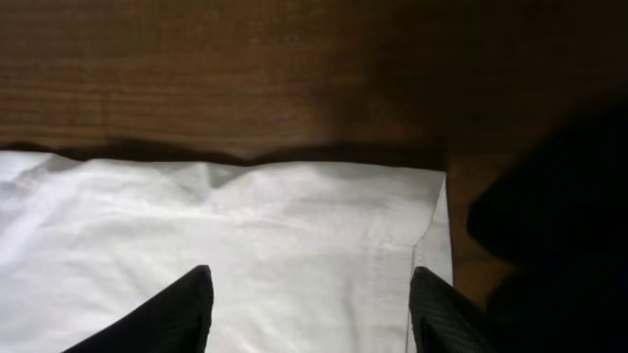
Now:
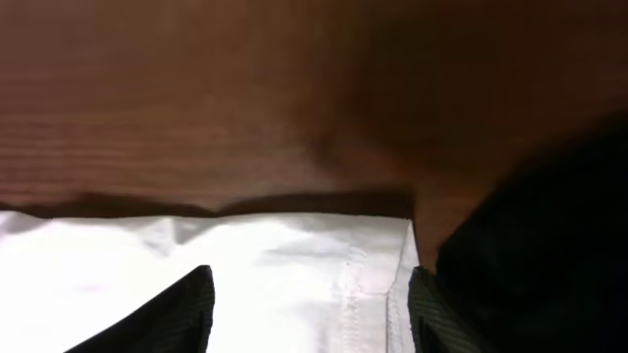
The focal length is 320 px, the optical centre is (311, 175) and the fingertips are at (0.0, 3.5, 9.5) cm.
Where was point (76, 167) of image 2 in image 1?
[112, 111]
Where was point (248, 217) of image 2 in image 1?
[283, 165]
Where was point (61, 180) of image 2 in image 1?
[98, 125]
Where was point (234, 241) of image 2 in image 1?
[267, 188]
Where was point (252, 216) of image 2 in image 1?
[287, 163]
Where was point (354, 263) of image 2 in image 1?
[388, 213]
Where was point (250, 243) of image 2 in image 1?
[284, 190]
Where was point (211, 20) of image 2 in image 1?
out of view
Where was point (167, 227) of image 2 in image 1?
[202, 173]
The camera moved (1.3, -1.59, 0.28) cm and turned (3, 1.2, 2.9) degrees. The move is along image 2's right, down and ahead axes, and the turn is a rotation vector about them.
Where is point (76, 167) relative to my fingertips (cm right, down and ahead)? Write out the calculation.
Same point in image 1: (112, 111)
Lens distortion: small
Without the rotation = (112, 111) rotated by (-3, -1.2, -2.9) degrees = (102, 138)
Disparity in y = 138 - 167 = -29 px
Pixels from centre = 138 - 175 = -37 px
Depth = (focal length × move down - pixels from centre × move ahead) / disparity = (320 × (-1.59) - (-37) × 0.28) / (-29) = (-508.8 - (-10.36)) / (-29) = -498.44 / (-29) = 17.2 cm
Right of the camera ≈ -12.8 cm
Down from the camera ≈ -0.4 cm
From the fingertips = (right, down, depth) - fingertips = (-12.8, -0.4, 17.2) - (0.0, 3.5, 9.5) = (-12.8, -3.9, 7.7) cm
Between the fingers? no
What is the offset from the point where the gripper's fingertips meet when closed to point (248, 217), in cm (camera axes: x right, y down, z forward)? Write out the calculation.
Same point in image 1: (283, 165)
Lens distortion: small
Without the rotation = (283, 165) rotated by (-3, -1.2, -2.9) degrees = (276, 183)
Disparity in y = 183 - 217 = -34 px
Pixels from centre = 183 - 175 = 8 px
Depth = (focal length × move down - pixels from centre × move ahead) / disparity = (320 × (-1.59) - 8 × 0.28) / (-34) = (-508.8 - 2.24) / (-34) = -511.04 / (-34) = 15.0 cm
Right of the camera = (x - centre x) × depth / focal length = (248 - 311) × 15.0 / 320 = -3.0 cm
Down from the camera = (y - centre y) × depth / focal length = (217 - 175) × 15.0 / 320 = 2.0 cm
From the fingertips = (right, down, depth) - fingertips = (-3.0, 2.0, 15.0) - (0.0, 3.5, 9.5) = (-3.0, -1.5, 5.5) cm
Between the fingers? no
